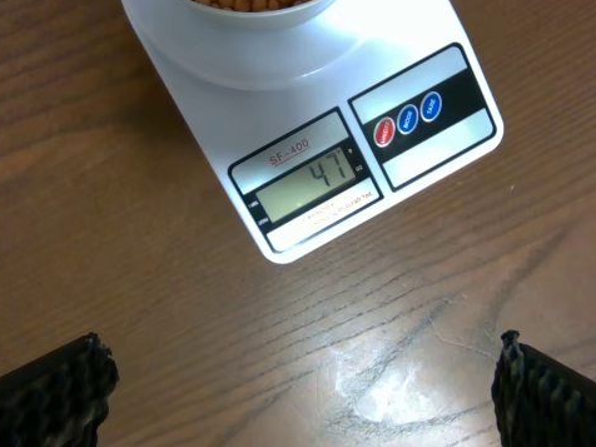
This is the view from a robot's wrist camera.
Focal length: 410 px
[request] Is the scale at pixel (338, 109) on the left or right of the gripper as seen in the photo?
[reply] right
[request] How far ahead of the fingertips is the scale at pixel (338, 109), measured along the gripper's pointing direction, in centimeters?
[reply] roughly 14.7 cm
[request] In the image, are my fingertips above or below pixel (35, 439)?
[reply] above
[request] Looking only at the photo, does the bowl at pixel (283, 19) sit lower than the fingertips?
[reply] no
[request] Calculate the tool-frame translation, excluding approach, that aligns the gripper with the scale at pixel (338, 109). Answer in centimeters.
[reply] right: 1.7 cm, then up: 3.2 cm
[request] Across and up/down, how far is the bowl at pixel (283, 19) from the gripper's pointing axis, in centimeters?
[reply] left: 1.0 cm, then up: 7.4 cm
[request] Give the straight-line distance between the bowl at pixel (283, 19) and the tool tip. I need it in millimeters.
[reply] roughly 144 mm
